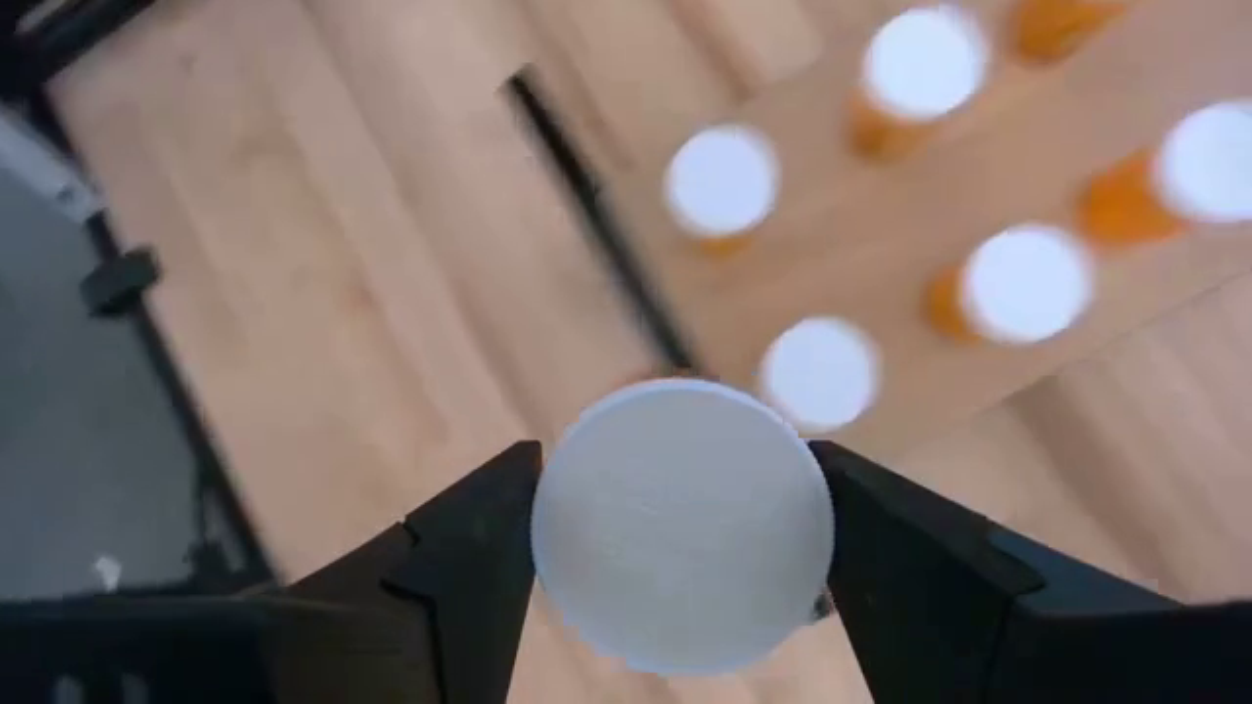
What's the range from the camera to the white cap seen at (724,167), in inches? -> Looks like 11 inches.
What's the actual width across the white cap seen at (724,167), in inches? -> Best guess: 2 inches.
